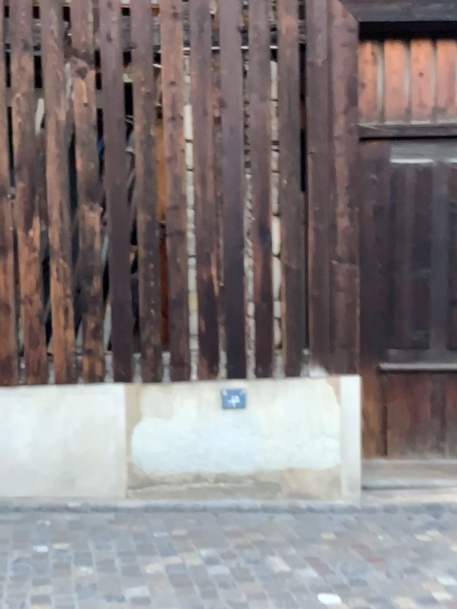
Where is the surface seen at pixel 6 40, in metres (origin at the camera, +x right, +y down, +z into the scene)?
(-1.28, -1.52, 4.69)

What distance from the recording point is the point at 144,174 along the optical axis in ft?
15.8

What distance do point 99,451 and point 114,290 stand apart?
0.97m

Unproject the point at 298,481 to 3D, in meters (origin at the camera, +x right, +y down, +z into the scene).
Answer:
(0.43, 1.09, 4.94)

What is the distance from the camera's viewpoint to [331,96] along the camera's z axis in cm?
488

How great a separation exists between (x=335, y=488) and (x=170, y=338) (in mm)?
1377

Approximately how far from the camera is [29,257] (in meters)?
4.72

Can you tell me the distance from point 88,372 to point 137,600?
1736 mm

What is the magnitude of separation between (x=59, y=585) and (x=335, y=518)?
1788 millimetres

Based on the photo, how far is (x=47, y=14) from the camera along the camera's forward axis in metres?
4.71

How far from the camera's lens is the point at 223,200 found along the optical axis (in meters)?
4.85

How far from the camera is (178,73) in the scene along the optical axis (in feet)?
15.9

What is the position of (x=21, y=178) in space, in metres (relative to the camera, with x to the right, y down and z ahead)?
(-1.21, -0.73, 4.71)

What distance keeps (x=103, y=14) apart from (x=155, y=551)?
3045mm

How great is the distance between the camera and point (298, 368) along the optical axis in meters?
4.90

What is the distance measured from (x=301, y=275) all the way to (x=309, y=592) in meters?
2.05

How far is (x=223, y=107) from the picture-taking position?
4.86 m

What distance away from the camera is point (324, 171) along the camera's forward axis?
16.0ft
